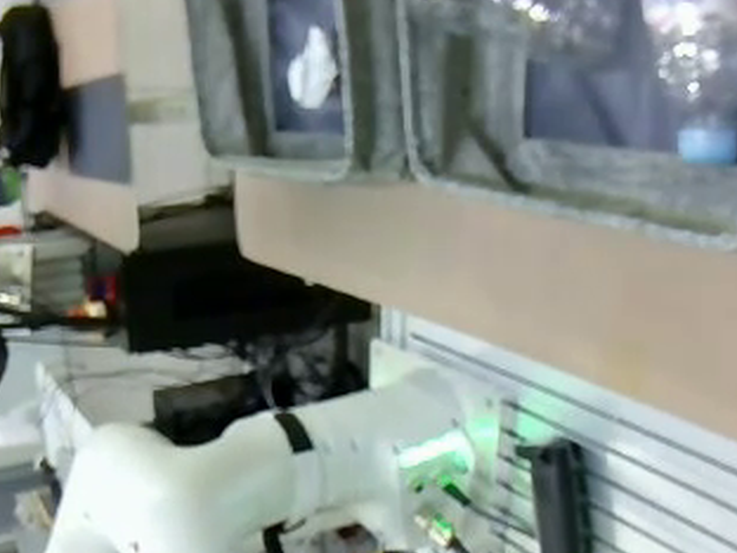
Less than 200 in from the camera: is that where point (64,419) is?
yes
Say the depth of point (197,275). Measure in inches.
About 77.5 in.
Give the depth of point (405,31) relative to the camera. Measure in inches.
Roughly 22.0 in from the viewpoint.
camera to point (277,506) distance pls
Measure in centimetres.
Looks like 80.4 cm.
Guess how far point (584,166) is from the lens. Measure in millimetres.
Its depth is about 537 mm.
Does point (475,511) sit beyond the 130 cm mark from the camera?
no
